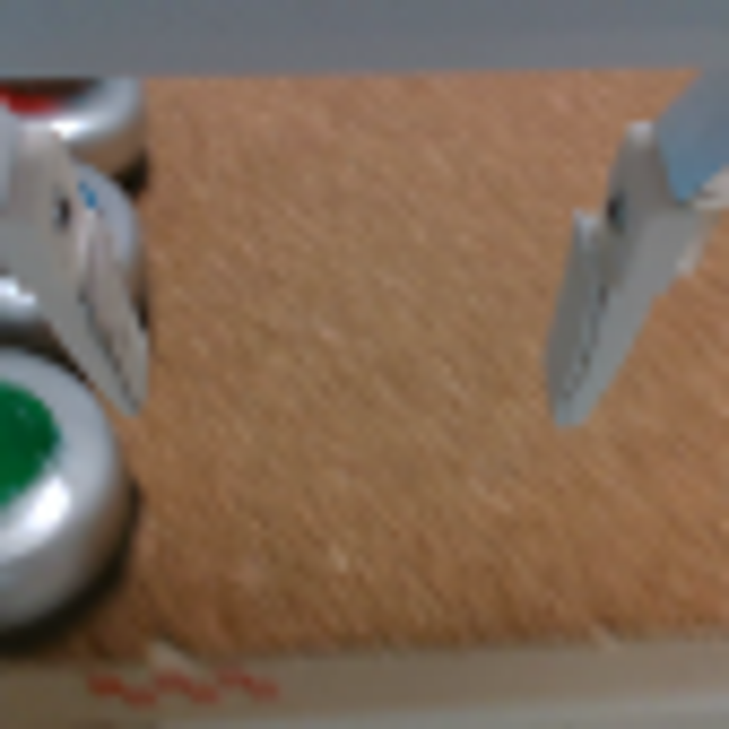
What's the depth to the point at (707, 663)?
25.3 cm
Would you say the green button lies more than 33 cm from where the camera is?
no
